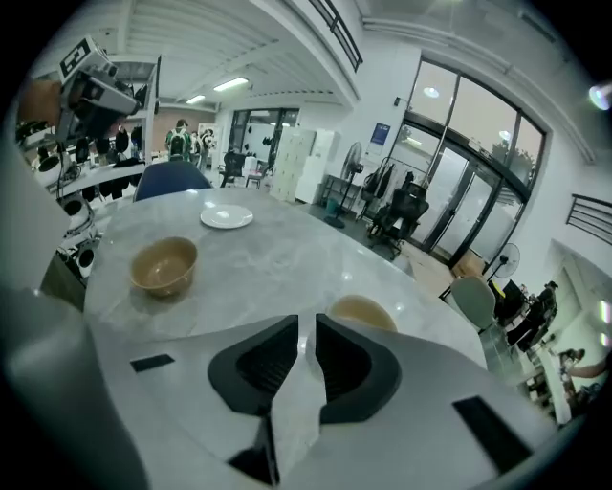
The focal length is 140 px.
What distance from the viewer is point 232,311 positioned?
19.6 centimetres

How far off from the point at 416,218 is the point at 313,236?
2.04 metres

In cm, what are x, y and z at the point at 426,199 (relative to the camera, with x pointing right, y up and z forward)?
(260.8, 99.4, 253.2)

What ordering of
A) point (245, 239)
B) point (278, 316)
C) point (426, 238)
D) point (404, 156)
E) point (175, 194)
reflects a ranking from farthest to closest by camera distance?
point (426, 238)
point (404, 156)
point (175, 194)
point (245, 239)
point (278, 316)

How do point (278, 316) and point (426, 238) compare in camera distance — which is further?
point (426, 238)

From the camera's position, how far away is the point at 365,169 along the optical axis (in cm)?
277.1

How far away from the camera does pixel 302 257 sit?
35.2 cm

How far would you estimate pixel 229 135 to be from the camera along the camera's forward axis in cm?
421.2

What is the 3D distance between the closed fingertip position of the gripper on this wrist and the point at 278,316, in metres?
0.12

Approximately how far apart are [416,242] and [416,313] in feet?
11.58

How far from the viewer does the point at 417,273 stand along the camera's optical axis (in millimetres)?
1994

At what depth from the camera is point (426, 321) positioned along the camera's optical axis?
269 mm

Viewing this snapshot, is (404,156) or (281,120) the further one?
(281,120)

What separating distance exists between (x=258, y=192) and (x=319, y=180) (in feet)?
8.37

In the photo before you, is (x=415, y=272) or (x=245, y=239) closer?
(x=245, y=239)

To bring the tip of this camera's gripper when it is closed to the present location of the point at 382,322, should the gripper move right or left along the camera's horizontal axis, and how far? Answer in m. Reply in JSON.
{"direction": "right", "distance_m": 0.103}

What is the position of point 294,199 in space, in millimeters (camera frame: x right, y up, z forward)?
(-313, 1123, 3449)

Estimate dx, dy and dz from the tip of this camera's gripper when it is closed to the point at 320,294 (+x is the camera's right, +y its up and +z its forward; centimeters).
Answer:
(3.4, -4.3, 16.7)

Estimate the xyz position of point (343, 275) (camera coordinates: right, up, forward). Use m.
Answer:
(0.089, -0.072, 0.338)

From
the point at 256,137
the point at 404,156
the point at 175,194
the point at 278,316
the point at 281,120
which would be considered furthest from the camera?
the point at 256,137

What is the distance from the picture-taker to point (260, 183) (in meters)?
3.81

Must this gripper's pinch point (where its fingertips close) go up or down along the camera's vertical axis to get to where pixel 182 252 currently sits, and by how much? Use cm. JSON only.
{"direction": "up", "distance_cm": 4.0}

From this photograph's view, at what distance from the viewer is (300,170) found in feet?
10.18

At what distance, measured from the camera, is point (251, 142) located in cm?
414.6

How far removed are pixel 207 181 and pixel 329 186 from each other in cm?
290.7

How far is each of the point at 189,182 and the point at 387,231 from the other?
231.4 centimetres

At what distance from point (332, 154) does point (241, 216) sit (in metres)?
3.20
